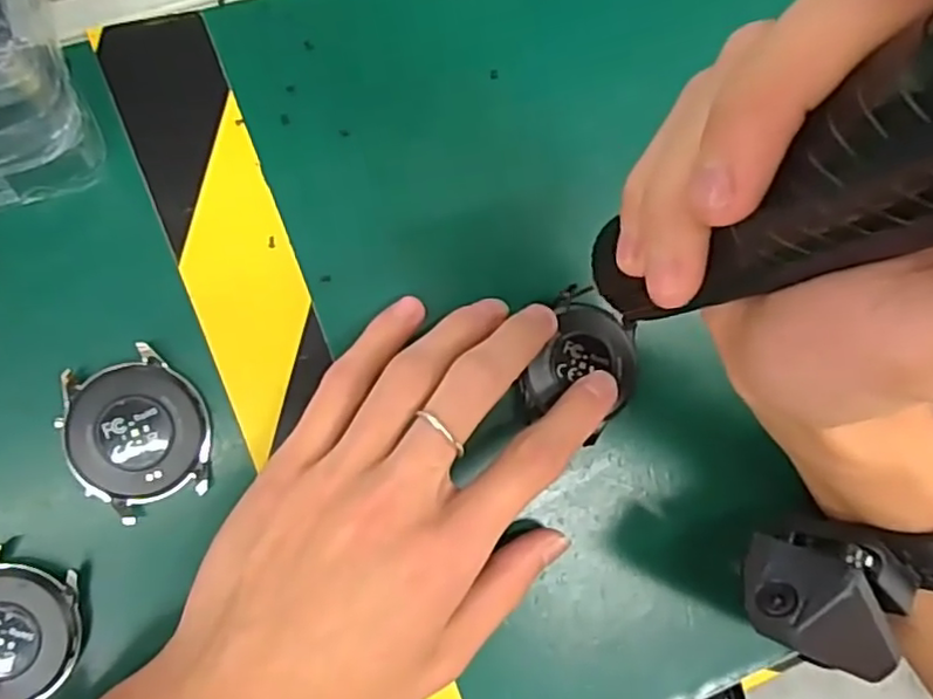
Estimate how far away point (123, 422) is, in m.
0.23
